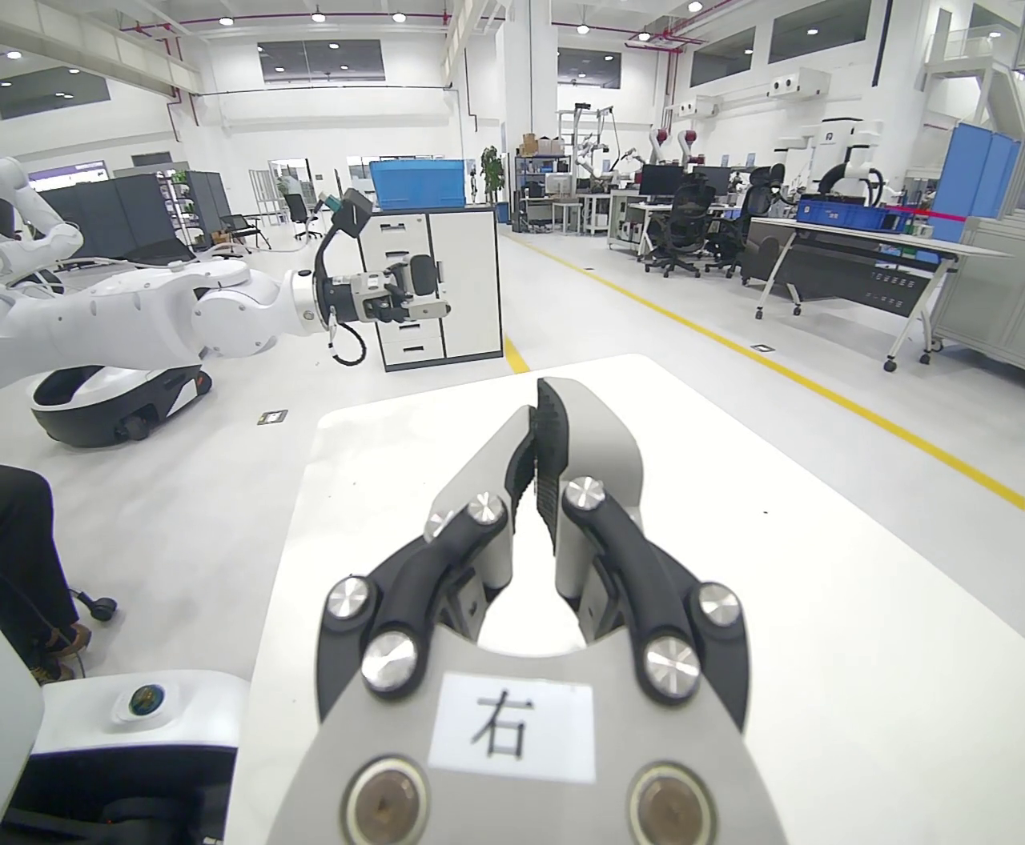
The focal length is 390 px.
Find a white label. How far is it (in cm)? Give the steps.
Position in the image: (492, 726)
Edges: (435, 720), (593, 734)
Size in the image = √((593 − 435)² + (734 − 720)²) = 159 px
True size ≈ 2.4 cm
Distance from the camera = focal length × true size / size in the image = 390 × 2.4 / 159 = 5.9 cm
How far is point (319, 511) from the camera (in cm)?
44.3
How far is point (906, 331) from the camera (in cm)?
214.3
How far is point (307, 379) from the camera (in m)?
2.42
